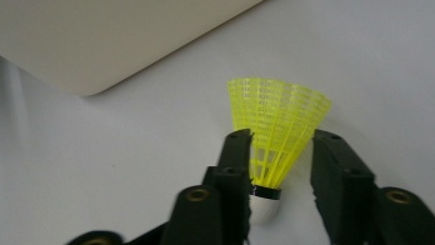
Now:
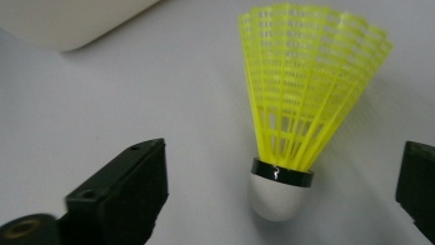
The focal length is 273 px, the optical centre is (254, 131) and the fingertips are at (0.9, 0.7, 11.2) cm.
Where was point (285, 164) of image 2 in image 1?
[260, 183]
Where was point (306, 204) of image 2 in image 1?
[278, 212]
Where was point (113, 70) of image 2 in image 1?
[126, 112]
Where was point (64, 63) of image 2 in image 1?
[85, 105]
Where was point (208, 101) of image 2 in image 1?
[203, 137]
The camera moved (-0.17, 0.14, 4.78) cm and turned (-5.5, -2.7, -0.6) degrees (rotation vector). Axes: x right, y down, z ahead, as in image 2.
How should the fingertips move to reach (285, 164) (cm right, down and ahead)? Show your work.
Match in image 1: (260, 183)
Lens distortion: small
Without the rotation = (260, 183) rotated by (5.5, 2.7, 0.6) degrees = (272, 156)
Shift in x = 272 − 285 = -13 px
Pixels from centre = 272 − 254 = 18 px
Depth = (focal length × move right − pixels from centre × move ahead) / shift = (273 × (-0.17) − 18 × 4.78) / (-13) = (-46.41 − 86.04) / (-13) = -132.45 / (-13) = 10.2 cm
Right of the camera = (x − centre x) × depth / focal length = (285 − 254) × 10.2 / 273 = 1.2 cm
Down from the camera = (y − centre y) × depth / focal length = (164 − 131) × 10.2 / 273 = 1.2 cm
Offset = (right, down, depth) − fingertips = (1.2, 1.2, 10.2) − (0.9, 0.7, 11.2) = (0.3, 0.5, -1.0) cm
Would the fingertips close on that exact spot? yes
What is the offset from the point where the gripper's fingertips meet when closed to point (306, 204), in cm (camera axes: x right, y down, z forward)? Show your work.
Match in image 1: (278, 212)
Lens distortion: small
Without the rotation = (278, 212) rotated by (5.5, 2.7, 0.6) degrees = (290, 185)
Shift in y = 185 − 204 = -19 px
Pixels from centre = 185 − 131 = 54 px
Depth = (focal length × move down − pixels from centre × move ahead) / shift = (273 × 0.14 − 54 × 4.78) / (-19) = (38.22 − 258.12) / (-19) = -219.9 / (-19) = 11.6 cm
Right of the camera = (x − centre x) × depth / focal length = (306 − 254) × 11.6 / 273 = 2.2 cm
Down from the camera = (y − centre y) × depth / focal length = (204 − 131) × 11.6 / 273 = 3.1 cm
Offset = (right, down, depth) − fingertips = (2.2, 3.1, 11.6) − (0.9, 0.7, 11.2) = (1.3, 2.4, 0.4) cm
Would the fingertips close on that exact spot? no
